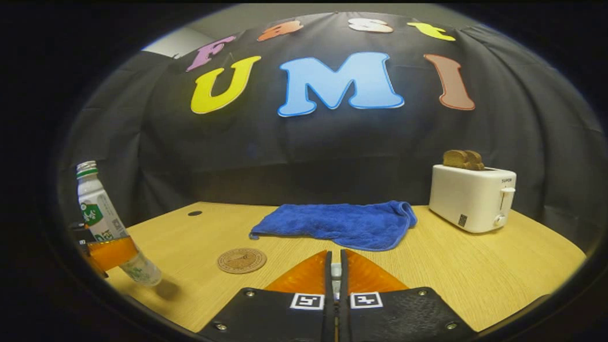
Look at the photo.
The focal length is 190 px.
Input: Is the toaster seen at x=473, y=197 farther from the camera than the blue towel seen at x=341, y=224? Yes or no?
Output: No
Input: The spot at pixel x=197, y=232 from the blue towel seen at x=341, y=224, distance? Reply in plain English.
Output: 15.2 in or so.
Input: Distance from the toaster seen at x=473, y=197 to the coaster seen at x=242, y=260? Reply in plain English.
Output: I get 18.0 in.
